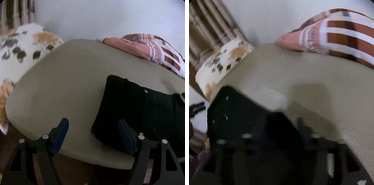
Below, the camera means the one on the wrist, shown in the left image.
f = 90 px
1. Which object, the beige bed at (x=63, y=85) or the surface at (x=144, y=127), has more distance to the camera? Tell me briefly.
The beige bed at (x=63, y=85) is the farther one.
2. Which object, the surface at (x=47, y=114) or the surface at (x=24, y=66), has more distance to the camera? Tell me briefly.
The surface at (x=24, y=66) is the farther one.
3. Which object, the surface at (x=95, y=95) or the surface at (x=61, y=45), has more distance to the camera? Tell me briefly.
The surface at (x=61, y=45) is the farther one.
